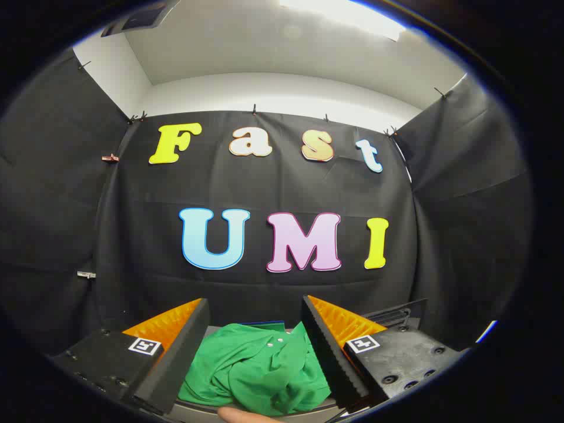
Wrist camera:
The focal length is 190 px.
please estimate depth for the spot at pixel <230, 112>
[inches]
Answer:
Around 43.0in
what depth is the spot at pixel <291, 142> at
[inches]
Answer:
Around 43.4in
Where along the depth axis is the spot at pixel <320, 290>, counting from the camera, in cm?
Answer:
Around 87.9cm
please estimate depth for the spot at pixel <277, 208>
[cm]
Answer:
Around 96.1cm
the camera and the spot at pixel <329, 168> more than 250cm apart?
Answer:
No
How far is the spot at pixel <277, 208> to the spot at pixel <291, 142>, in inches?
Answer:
Around 19.7in
